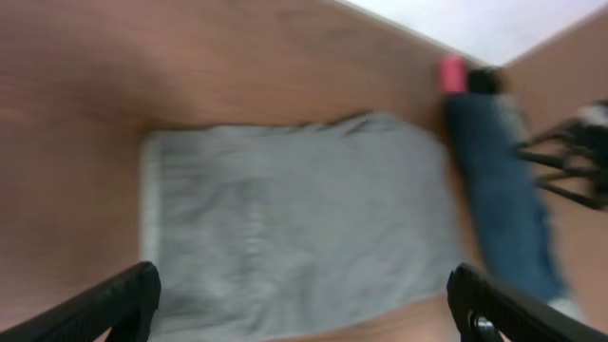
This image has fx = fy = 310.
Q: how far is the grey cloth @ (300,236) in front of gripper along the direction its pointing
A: It's 26.4 cm.
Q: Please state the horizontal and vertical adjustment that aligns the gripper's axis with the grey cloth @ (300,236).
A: Go 0.7 cm to the left and 18.8 cm down.
